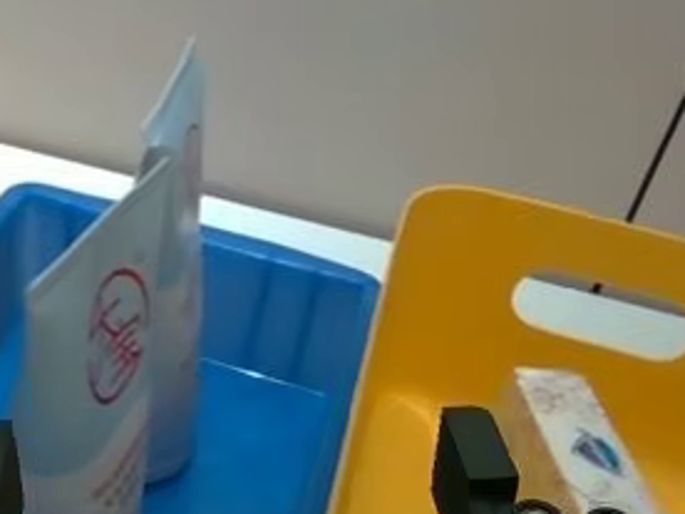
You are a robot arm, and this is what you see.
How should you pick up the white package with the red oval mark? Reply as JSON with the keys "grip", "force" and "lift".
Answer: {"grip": "pinch it across its thin top edge", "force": "gentle, so it is not crushed or burst", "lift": "slowly straight up, without knocking the similar package behind it"}
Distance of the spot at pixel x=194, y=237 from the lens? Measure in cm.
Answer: 33 centimeters
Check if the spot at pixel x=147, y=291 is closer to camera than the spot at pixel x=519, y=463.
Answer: yes
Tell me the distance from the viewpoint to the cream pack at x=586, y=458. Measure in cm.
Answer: 38 centimeters
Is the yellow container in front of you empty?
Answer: No, there is a box with a pale printed side in it.
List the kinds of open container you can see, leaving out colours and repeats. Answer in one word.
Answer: Bins
